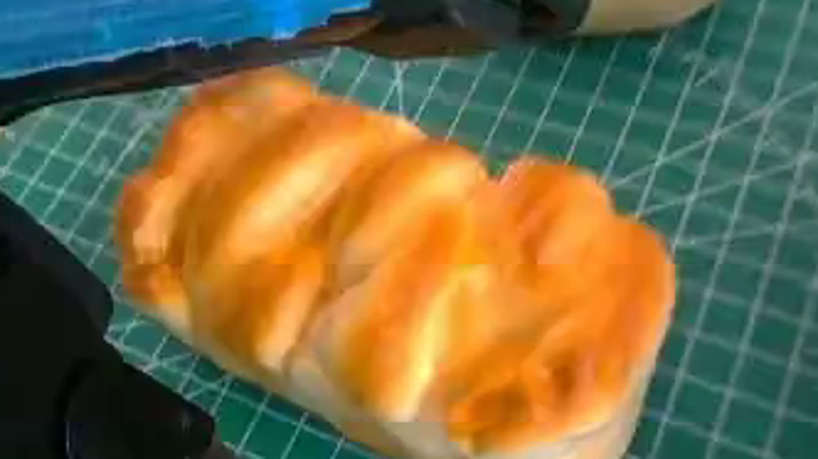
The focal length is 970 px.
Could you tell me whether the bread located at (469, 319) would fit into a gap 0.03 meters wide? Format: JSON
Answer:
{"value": false}
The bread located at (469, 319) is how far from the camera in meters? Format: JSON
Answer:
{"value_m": 0.166}
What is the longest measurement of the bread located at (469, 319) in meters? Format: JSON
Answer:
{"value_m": 0.109}
